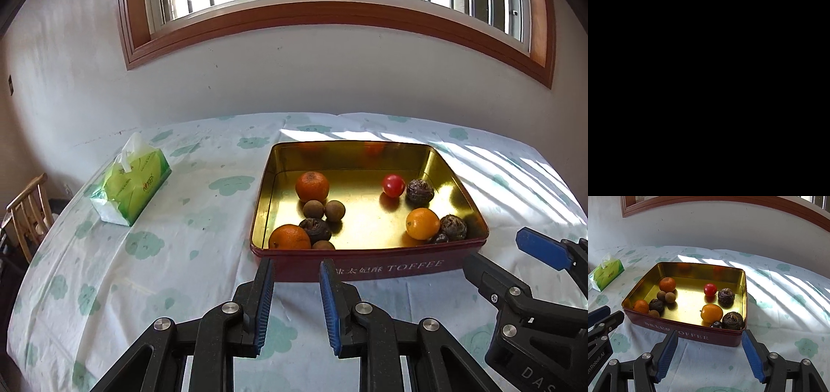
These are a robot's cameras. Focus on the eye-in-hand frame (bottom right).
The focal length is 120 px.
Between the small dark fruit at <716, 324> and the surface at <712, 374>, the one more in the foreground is the surface at <712, 374>.
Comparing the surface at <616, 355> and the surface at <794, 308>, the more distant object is the surface at <794, 308>.
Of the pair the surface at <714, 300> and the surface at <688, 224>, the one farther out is the surface at <688, 224>.
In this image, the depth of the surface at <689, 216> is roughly 21.5 inches.
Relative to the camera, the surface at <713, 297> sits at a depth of 11.2 inches.
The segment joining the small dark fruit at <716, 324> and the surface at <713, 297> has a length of 3.6 inches.
